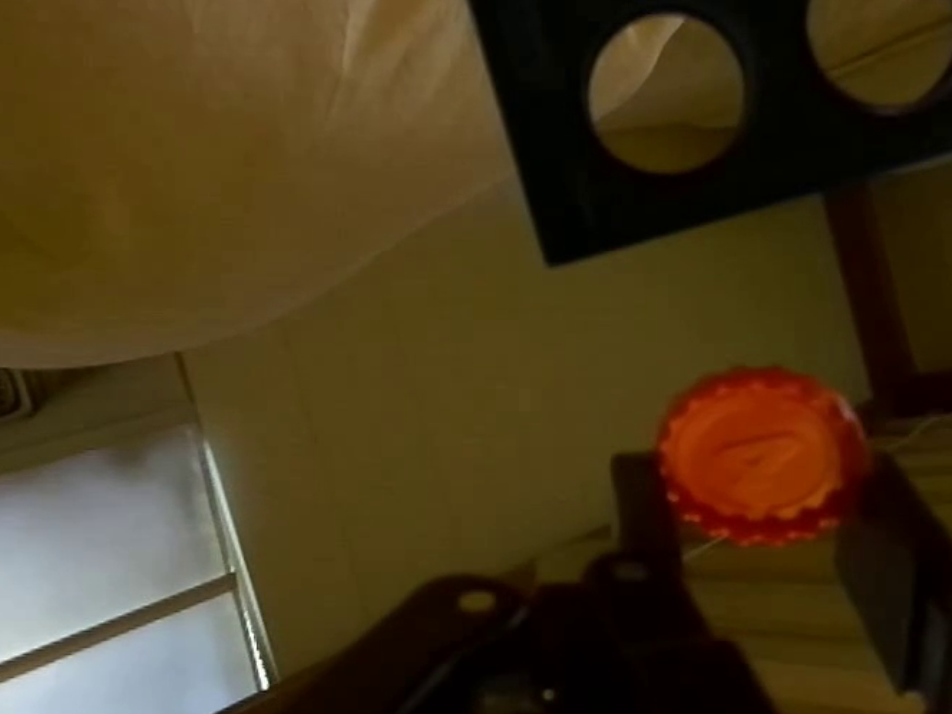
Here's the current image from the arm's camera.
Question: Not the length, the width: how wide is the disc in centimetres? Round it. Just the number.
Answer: 3

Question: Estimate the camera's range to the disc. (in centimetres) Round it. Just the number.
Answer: 16

